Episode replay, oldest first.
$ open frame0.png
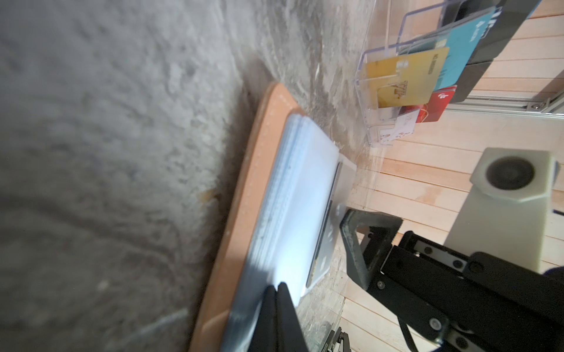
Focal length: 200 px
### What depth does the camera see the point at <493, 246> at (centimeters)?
~14.2 cm

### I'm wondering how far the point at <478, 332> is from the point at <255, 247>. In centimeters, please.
~16.1 cm

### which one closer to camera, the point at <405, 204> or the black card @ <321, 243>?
the black card @ <321, 243>

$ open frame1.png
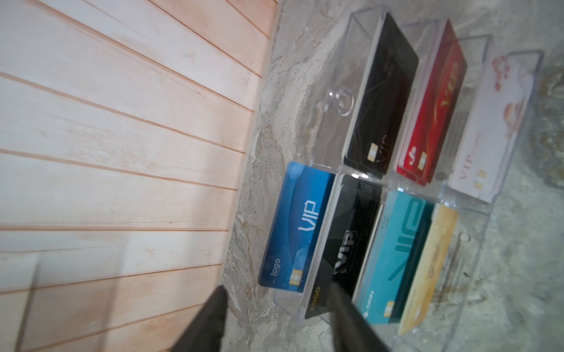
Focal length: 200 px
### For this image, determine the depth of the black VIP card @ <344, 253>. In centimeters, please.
~14.0 cm

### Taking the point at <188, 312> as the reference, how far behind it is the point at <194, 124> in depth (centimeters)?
~24.6 cm

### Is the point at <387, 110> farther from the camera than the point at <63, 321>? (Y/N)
N

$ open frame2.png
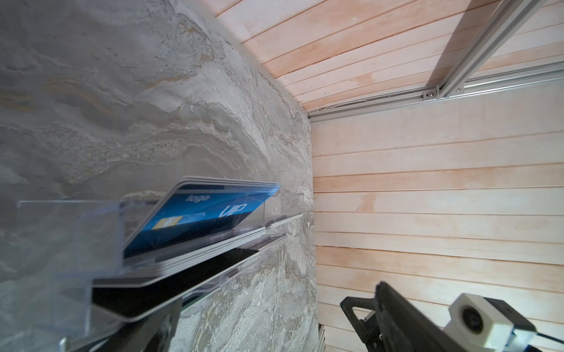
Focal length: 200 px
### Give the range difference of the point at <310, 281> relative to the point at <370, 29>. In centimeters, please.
~25.9 cm

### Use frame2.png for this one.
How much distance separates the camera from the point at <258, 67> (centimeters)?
~35.6 cm

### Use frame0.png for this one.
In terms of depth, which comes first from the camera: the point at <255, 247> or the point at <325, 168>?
the point at <255, 247>

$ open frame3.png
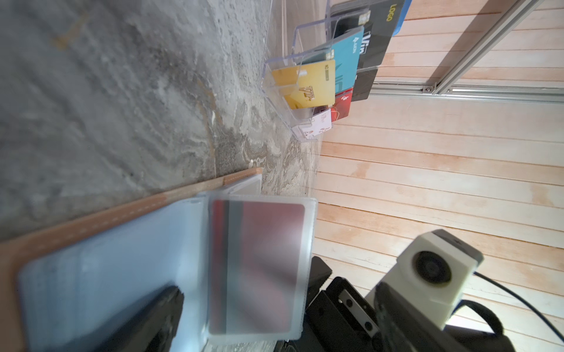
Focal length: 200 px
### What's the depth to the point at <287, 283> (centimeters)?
~11.8 cm

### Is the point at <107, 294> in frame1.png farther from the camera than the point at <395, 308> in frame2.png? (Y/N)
Y

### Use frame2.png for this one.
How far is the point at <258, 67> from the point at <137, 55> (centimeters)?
~22.8 cm

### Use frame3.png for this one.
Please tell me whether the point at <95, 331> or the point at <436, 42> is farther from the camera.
the point at <436, 42>

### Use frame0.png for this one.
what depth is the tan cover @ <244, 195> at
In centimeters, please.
~6.5 cm

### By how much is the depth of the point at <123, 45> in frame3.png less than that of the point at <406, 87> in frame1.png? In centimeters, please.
7.7 cm

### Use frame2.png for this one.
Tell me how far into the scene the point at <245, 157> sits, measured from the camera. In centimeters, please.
~30.5 cm

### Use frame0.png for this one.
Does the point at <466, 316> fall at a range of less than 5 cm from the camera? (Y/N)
N

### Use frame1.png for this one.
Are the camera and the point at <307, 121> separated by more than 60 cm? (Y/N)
N

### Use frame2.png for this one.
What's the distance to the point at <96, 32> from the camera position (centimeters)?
~14.1 cm

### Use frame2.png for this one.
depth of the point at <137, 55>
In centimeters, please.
~16.6 cm

